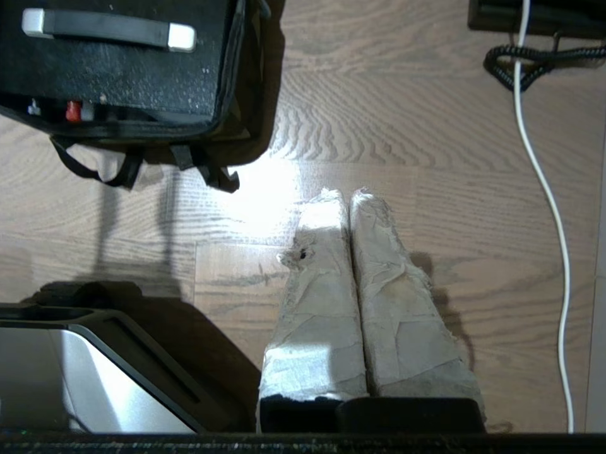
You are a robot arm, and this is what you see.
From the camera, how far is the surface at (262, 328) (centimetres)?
63.2

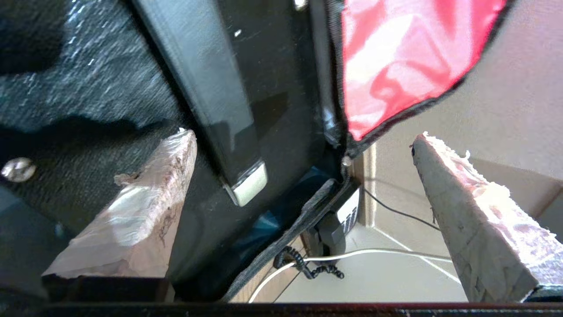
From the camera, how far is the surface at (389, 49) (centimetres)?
22.7

